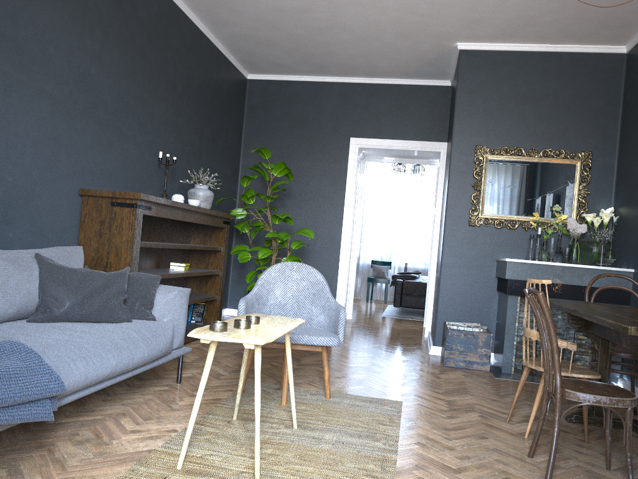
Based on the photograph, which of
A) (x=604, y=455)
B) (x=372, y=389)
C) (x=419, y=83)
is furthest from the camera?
(x=419, y=83)

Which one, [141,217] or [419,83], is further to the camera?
[419,83]

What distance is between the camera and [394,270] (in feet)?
36.1

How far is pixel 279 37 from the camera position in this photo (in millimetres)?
5576

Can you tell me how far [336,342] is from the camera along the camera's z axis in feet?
10.5

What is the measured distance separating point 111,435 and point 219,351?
2.08 metres

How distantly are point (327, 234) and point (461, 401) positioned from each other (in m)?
3.39

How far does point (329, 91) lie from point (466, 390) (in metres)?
4.12

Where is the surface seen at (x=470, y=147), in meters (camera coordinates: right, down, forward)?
(1.46, -0.97, 5.30)

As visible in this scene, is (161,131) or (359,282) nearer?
(161,131)

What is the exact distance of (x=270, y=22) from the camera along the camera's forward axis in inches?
205

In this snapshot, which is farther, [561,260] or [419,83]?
[419,83]

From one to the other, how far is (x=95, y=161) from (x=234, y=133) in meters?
2.89

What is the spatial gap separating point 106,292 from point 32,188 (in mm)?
892

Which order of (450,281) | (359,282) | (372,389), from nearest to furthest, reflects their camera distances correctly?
(372,389) < (450,281) < (359,282)

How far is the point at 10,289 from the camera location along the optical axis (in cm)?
262

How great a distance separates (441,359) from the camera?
5.07 meters

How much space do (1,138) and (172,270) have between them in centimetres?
200

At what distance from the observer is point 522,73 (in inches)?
206

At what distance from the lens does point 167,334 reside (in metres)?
3.10

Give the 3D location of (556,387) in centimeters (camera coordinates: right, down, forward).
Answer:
(102, 60, 237)

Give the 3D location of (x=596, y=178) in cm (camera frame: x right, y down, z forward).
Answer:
(256, -64, 510)

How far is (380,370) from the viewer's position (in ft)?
14.3
